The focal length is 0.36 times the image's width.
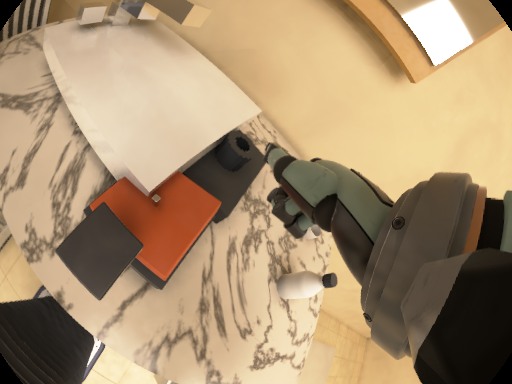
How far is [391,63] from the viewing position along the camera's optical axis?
0.41m

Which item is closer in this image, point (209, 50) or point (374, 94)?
point (374, 94)

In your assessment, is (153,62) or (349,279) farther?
(349,279)

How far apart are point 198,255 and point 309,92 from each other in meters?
0.66

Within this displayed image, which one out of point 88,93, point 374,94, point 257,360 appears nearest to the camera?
point 88,93

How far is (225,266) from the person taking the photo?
343mm

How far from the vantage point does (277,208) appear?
11.5 cm

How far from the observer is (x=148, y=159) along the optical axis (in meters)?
0.23

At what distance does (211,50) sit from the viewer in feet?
2.03

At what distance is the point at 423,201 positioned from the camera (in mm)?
31

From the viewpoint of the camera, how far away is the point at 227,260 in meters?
0.35

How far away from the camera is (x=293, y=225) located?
0.375 ft

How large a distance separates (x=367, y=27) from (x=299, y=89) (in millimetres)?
382

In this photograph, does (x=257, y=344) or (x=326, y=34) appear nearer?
(x=257, y=344)

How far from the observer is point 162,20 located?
1.812 ft

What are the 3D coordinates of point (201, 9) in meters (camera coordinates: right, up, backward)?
(-0.108, 0.361, -0.218)

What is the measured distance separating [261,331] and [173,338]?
19.3cm

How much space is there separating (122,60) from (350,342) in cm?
341.9

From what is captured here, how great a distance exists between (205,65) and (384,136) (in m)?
0.70

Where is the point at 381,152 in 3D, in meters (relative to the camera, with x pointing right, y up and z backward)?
(0.524, 0.165, -0.623)

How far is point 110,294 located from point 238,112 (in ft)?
1.54

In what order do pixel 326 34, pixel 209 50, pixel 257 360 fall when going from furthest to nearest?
pixel 209 50, pixel 326 34, pixel 257 360

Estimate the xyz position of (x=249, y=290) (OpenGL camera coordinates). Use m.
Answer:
(-0.014, -0.211, -0.351)
